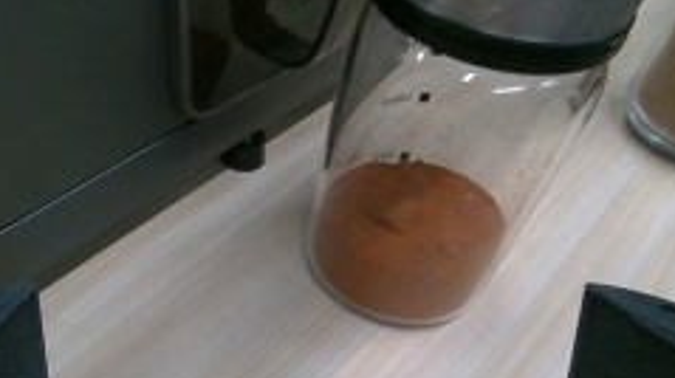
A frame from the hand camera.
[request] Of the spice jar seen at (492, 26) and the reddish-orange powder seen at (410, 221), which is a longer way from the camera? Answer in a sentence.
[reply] Between the spice jar seen at (492, 26) and the reddish-orange powder seen at (410, 221), the more distant from the lens is the reddish-orange powder.
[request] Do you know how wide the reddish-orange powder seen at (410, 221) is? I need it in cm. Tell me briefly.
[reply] The reddish-orange powder seen at (410, 221) measures 5 centimeters across.
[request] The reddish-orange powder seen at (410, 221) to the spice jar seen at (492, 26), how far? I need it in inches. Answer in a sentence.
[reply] The vector from the reddish-orange powder seen at (410, 221) to the spice jar seen at (492, 26) has a length of 2 inches.
